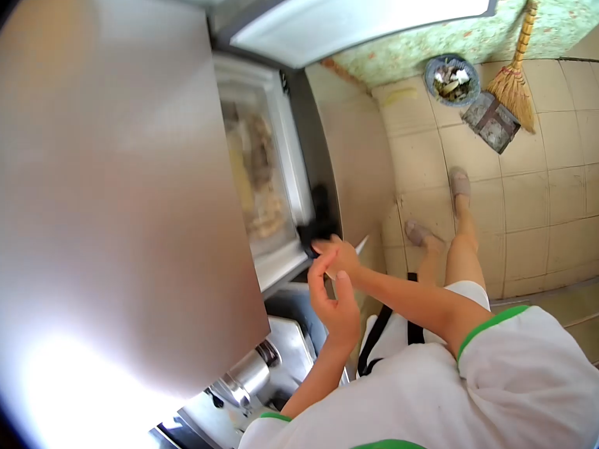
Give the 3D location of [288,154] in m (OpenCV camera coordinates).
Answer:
(-0.028, -0.166, 0.552)

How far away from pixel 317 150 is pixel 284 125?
103 millimetres

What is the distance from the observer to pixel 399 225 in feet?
3.944

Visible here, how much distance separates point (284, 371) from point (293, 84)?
0.847 metres

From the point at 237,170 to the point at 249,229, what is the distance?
0.407 feet

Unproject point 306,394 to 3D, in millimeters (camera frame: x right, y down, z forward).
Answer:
(6, 282, 324)

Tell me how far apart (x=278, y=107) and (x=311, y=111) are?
0.269 ft

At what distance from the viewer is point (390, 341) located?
15.68 inches

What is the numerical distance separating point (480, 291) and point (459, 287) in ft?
0.222

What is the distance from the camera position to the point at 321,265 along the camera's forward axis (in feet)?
1.069

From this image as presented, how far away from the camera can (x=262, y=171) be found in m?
0.512

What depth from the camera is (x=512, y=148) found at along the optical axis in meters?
0.738

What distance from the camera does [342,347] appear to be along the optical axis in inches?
12.47

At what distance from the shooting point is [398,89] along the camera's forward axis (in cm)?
97.8

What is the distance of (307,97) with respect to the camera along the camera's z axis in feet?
1.729

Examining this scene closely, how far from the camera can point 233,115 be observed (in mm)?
444

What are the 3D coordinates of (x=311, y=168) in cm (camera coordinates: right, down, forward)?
(2.9, -13.8, 57.6)
